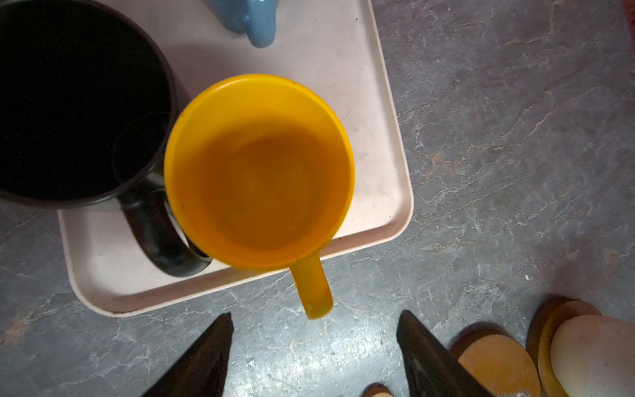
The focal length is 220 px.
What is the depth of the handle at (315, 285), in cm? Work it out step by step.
Real size ≈ 1.6 cm
Edges: (298, 292), (327, 282)
Size in the image = √((327 - 298)² + (292 - 282)²) = 31 px
Depth = focal length · real size / size in the image = 220 · 1.6 / 31 = 11.4 cm
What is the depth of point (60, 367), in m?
0.158
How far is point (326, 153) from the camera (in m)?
0.119
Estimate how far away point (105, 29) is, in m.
0.102
